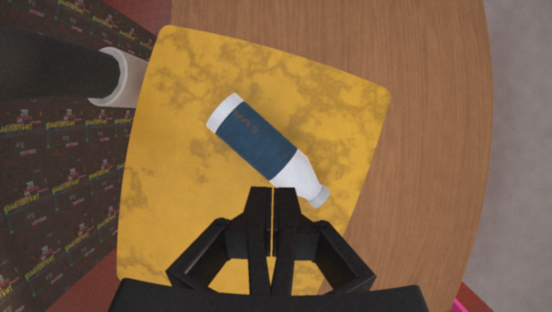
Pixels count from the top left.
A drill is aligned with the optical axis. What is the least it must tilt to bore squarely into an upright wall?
82 deg.
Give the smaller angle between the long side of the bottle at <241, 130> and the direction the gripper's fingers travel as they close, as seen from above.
40 deg.
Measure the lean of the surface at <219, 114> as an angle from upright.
86 deg.
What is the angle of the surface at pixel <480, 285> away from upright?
0 deg.
